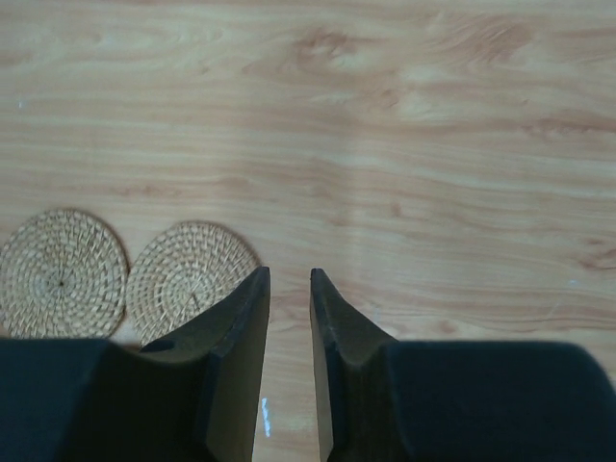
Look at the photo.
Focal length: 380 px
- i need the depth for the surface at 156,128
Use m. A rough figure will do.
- It's about 0.27 m away.
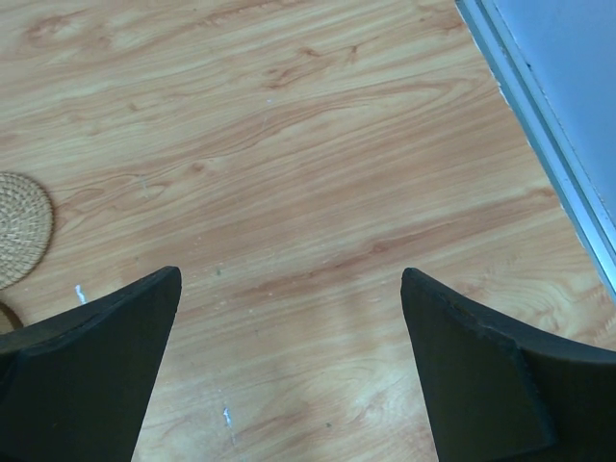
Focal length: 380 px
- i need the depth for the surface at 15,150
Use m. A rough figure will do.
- It's about 0.32 m away.
